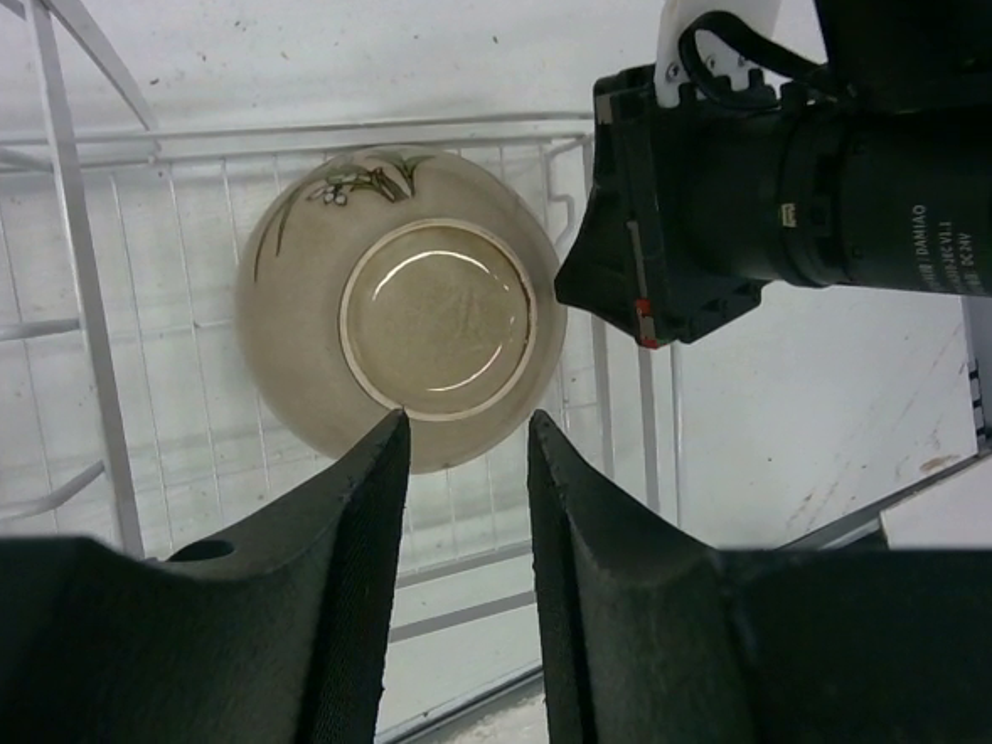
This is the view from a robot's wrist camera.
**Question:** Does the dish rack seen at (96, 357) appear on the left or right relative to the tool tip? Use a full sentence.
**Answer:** With the gripper as reference, the dish rack seen at (96, 357) sits to the left.

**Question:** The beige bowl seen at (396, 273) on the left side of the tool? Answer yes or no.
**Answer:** Yes

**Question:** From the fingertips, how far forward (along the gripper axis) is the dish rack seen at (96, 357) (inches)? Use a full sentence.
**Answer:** The approach depth from the fingertips to the dish rack seen at (96, 357) is about 1.1 in.

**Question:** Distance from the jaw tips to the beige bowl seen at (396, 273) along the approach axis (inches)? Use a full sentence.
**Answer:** In the gripper's forward direction, the gap from the tips to the beige bowl seen at (396, 273) measures 5.4 in.

